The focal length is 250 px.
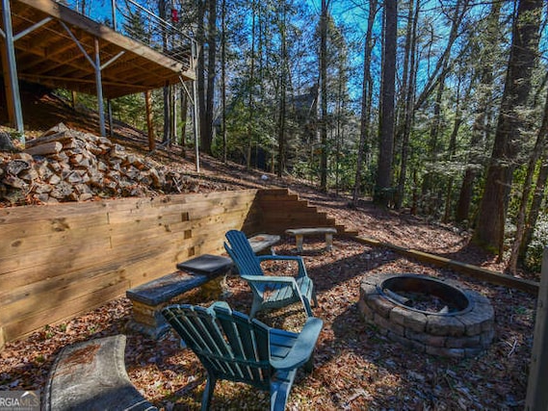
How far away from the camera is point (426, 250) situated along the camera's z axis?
4.75 m

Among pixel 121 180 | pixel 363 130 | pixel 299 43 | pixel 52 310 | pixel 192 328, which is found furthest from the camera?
pixel 299 43

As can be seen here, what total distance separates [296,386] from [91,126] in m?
8.68

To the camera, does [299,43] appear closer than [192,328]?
No

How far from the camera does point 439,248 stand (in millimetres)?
5074

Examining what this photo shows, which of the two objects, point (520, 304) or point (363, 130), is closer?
point (520, 304)

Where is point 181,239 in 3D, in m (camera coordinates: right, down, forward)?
(-1.32, 0.49, 3.70)

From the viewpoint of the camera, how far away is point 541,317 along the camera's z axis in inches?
50.8

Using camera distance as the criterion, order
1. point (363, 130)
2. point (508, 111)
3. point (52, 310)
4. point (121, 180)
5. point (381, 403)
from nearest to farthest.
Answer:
point (381, 403) → point (52, 310) → point (121, 180) → point (508, 111) → point (363, 130)

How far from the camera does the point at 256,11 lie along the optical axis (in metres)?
9.39

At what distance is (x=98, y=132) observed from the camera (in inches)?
288

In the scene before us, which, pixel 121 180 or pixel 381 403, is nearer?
pixel 381 403

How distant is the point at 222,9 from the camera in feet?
30.6

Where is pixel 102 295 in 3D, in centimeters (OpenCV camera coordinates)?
(-184, 98, 281)

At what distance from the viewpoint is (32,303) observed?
231 centimetres

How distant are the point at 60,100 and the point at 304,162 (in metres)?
10.2

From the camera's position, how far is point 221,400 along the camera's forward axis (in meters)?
1.72

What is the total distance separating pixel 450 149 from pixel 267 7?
331 inches

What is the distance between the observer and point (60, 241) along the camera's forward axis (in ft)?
8.07

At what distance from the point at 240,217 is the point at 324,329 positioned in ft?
9.19

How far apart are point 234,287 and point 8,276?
2.07 meters

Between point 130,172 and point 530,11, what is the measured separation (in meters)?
6.73

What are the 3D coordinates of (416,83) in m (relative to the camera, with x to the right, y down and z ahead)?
(6.39, -5.45, 10.89)
